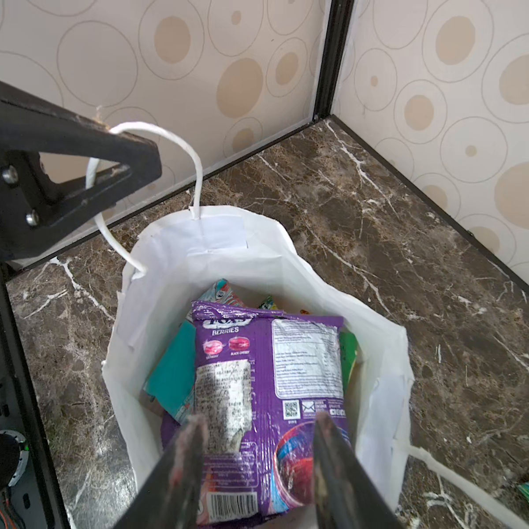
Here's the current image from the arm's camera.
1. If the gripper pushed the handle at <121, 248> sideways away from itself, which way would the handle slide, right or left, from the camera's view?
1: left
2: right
1: left
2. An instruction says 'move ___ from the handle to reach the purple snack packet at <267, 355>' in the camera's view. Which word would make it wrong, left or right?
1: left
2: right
1: left
